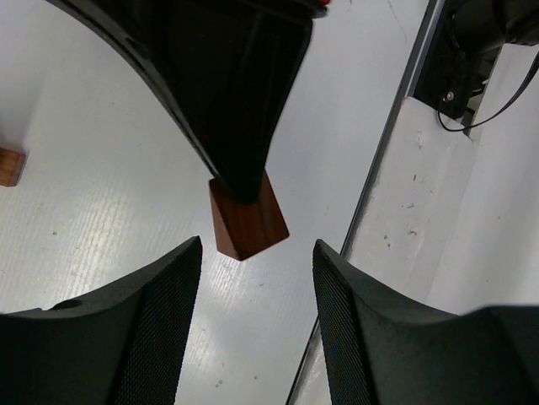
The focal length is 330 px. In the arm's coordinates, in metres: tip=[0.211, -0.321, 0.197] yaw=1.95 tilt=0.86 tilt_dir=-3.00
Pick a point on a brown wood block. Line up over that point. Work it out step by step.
Brown wood block: pixel (248, 228)
Where the gripper would land: (250, 239)
Offset right in the image ≈ -0.001 m
Offset up in the image ≈ 0.006 m
Image right, in the arm's axes = (cos(yaw), sin(yaw)) = (cos(1.95), sin(1.95)) = (-0.370, 0.929)
Image up, in the arm's axes = (-sin(yaw), cos(yaw)) = (-0.929, -0.370)
Move = offset right × image right + offset up × image up = -0.001 × (-0.370, 0.929) + 0.006 × (-0.929, -0.370) = (-0.005, -0.003) m
Target = tip + move = (0.211, -0.321) + (-0.005, -0.003) = (0.206, -0.324) m
Length of the move = √((-0.005)² + (-0.003)²) = 0.006 m
Lined up before moving (within 0.02 m)? 0.006 < 0.02, so yes
